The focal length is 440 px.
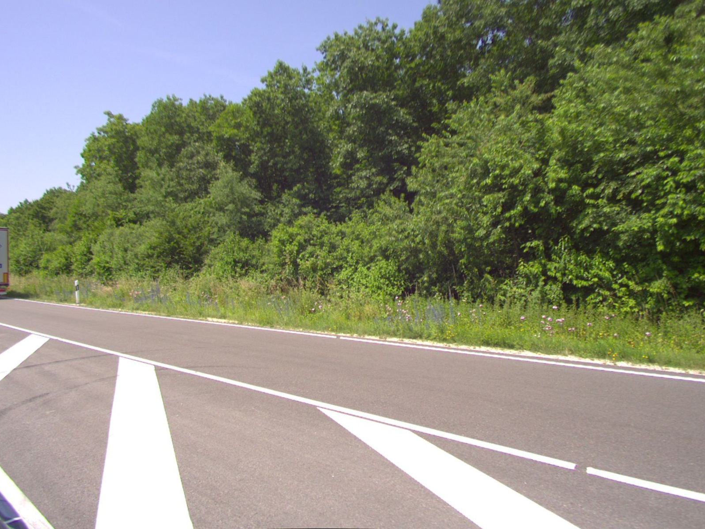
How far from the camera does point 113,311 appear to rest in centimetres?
1742

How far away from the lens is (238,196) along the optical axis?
2824 centimetres

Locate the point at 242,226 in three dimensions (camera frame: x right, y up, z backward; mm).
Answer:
(-7500, 2496, -29374)

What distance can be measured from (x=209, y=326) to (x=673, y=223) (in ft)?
36.2

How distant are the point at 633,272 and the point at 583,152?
10.3ft

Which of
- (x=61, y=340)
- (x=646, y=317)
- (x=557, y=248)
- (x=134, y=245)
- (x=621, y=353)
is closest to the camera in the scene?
(x=621, y=353)

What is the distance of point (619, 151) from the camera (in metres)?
12.0

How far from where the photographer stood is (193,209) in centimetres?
2977

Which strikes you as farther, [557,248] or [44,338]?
[557,248]

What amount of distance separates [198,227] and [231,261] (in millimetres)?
6185

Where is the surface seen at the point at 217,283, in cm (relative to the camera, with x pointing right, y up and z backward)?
(-584, -79, -1873)

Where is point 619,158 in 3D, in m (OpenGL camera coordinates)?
(6.28, 2.42, -10.80)

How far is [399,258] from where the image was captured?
51.0 ft

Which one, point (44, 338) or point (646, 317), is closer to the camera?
point (44, 338)

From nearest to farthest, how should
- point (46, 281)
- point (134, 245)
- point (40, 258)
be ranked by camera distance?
point (134, 245)
point (46, 281)
point (40, 258)

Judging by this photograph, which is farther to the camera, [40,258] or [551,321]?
[40,258]

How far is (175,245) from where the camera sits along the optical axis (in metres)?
24.1

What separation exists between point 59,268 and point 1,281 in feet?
40.0

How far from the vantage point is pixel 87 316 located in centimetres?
1478

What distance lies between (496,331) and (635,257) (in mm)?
4770

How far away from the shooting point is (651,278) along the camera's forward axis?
10.8 m

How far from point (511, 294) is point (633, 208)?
11.3 feet

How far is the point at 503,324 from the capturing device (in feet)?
33.3
